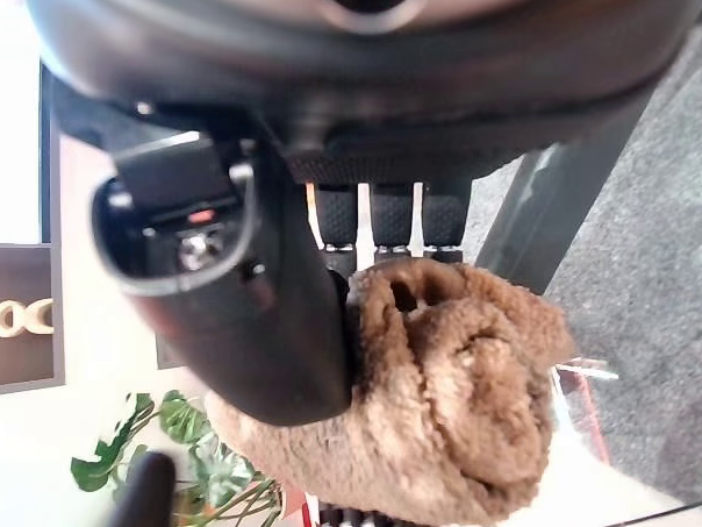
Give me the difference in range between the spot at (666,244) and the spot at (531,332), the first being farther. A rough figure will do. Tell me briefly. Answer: 39 centimetres, approximately.
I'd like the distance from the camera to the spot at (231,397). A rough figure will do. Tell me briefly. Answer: 7 centimetres.
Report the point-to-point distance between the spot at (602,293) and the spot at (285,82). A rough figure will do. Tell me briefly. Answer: Around 68 centimetres, point to point.
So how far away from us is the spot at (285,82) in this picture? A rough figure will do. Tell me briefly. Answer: Roughly 5 centimetres.
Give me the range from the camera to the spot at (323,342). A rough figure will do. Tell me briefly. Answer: Around 7 centimetres.
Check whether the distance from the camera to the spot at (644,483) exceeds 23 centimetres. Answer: Yep.
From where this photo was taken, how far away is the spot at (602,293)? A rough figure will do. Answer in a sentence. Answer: It's 57 centimetres away.
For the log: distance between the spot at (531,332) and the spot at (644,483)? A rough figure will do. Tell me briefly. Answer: 65 centimetres or so.
